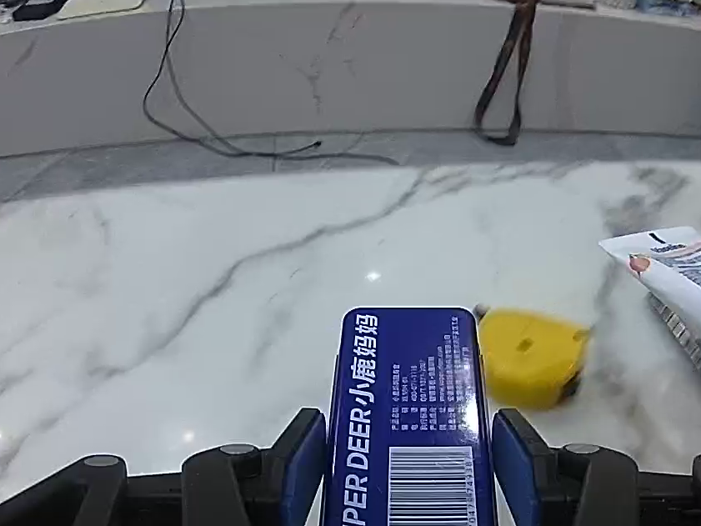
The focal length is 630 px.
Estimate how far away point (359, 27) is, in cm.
118.2
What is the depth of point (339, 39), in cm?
119.3
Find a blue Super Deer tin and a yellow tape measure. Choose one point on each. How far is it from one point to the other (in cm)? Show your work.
Blue Super Deer tin: pixel (408, 428), depth ≈ 14.0 cm
Yellow tape measure: pixel (534, 356), depth ≈ 27.6 cm
Offset in the image plane ≈ 5.5 cm
Depth offset = 27.6 − 14.0 = 13.6 cm
Distance = √(offset in the image plane² + depth offset²) = √(5.5² + 13.6²) = 14.7 cm
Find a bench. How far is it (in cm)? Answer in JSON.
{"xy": [78, 302], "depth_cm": 30.7}
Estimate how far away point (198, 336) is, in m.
0.297
